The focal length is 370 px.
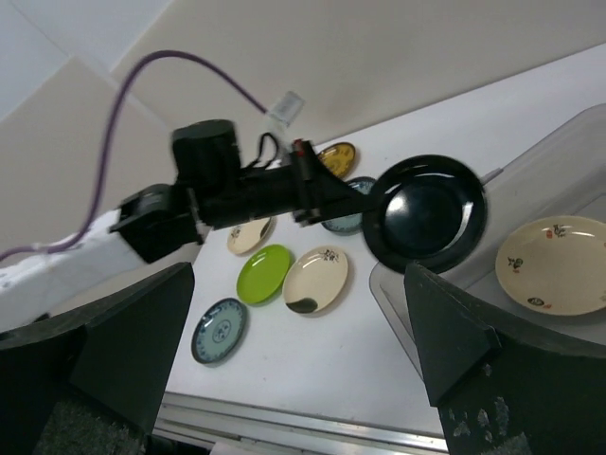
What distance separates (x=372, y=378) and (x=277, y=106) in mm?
406

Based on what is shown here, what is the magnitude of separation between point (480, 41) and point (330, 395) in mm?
724

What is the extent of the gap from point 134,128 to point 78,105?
15.3cm

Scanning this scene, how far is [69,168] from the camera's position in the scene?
2.970 feet

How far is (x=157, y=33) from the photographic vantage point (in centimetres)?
90.2

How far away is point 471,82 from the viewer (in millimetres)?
812

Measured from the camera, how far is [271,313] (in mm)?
758

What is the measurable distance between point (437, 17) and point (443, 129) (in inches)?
8.56

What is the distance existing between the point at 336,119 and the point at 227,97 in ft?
0.998

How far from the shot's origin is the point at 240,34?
2.787ft

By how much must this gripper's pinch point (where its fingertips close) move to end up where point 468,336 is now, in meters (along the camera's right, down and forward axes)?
(0.044, 0.008, -0.060)

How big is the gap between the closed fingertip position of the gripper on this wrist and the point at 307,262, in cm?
63.7

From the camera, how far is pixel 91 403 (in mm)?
82

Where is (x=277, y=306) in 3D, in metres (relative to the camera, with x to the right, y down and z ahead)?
(-0.068, 0.167, 0.759)

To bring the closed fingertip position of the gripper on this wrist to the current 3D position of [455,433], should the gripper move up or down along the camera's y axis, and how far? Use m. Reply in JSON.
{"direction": "down", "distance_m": 0.036}

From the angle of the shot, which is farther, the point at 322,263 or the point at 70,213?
the point at 70,213

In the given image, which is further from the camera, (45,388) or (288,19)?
(288,19)

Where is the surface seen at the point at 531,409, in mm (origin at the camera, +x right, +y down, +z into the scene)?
(38, 32, 64)

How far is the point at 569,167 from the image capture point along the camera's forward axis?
0.536 metres

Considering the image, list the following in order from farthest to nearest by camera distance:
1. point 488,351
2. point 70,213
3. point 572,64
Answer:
point 70,213 > point 572,64 > point 488,351

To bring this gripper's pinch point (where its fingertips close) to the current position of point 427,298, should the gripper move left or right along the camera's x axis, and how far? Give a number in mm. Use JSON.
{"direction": "right", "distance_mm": 44}

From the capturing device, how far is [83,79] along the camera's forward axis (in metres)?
0.979

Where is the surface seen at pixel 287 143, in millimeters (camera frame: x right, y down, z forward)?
(-28, -95, 436)

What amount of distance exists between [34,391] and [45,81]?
1105mm

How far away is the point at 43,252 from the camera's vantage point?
1.300 feet

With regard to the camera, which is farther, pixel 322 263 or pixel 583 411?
pixel 322 263

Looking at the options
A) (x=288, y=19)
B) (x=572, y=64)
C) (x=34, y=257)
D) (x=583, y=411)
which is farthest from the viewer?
(x=288, y=19)
